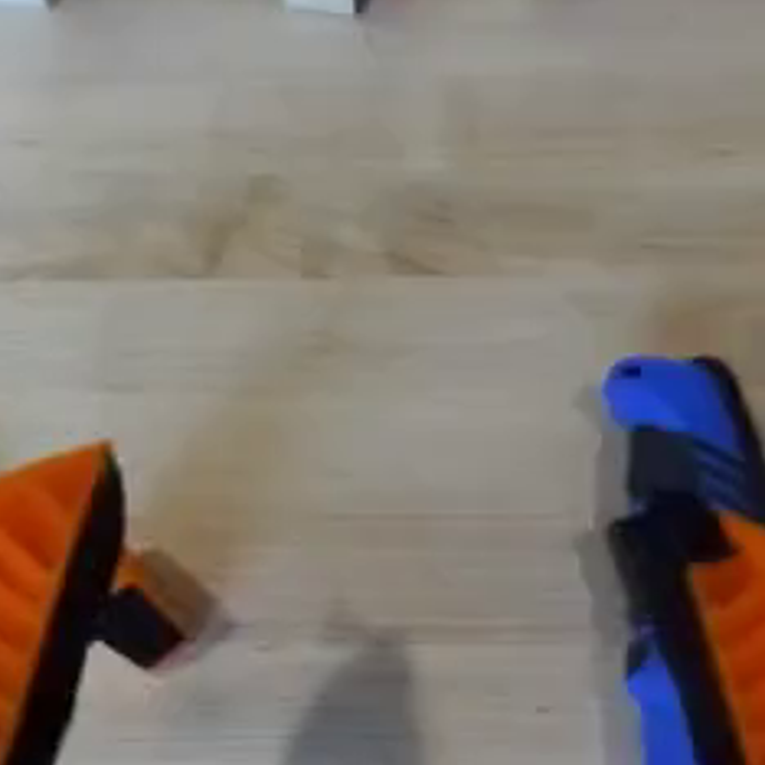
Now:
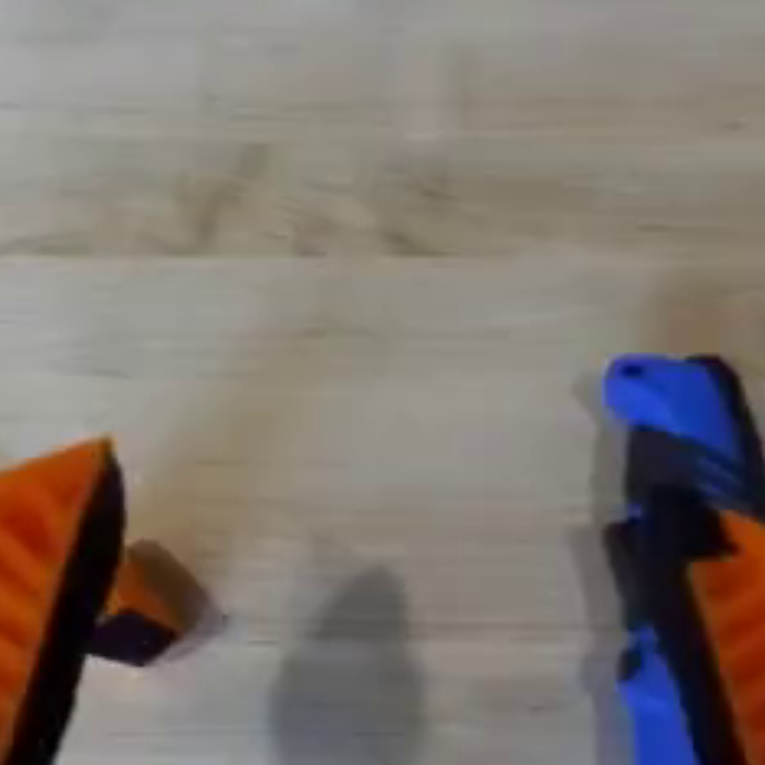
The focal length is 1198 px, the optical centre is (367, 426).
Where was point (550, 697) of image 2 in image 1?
[556, 699]
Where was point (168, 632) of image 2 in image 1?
[173, 637]
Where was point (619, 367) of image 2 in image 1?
[620, 370]
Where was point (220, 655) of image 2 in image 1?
[225, 660]
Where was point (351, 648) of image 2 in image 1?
[356, 652]
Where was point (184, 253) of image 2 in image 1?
[194, 276]
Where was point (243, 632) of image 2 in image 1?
[248, 637]
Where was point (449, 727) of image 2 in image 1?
[455, 731]
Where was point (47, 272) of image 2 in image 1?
[60, 295]
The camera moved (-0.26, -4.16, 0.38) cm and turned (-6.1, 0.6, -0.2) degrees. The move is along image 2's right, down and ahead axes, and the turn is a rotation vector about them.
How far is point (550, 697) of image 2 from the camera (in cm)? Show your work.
Match in image 1: (556, 699)
Lens distortion: small
Without the rotation = (556, 699) rotated by (6.1, -0.6, 0.2) degrees = (539, 568)
Shift in y = 568 - 697 = -129 px
Pixels from centre = 568 - 426 = 142 px
Depth = (focal length * move down - pixels from centre * move ahead) / shift = (1198 * (-4.16) - 142 * 0.38) / (-129) = (-4983.68 - 53.96) / (-129) = -5037.64 / (-129) = 39.1 cm
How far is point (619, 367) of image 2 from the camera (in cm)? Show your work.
Match in image 1: (620, 370)
Lens distortion: small
Without the rotation = (620, 370) rotated by (6.1, -0.6, 0.2) degrees = (610, 242)
Shift in y = 242 - 367 = -125 px
Pixels from centre = 242 - 426 = -184 px
Depth = (focal length * move down - pixels from centre * move ahead) / shift = (1198 * (-4.16) - (-184) * 0.38) / (-125) = (-4983.68 - (-69.92)) / (-125) = -4913.76 / (-125) = 39.3 cm
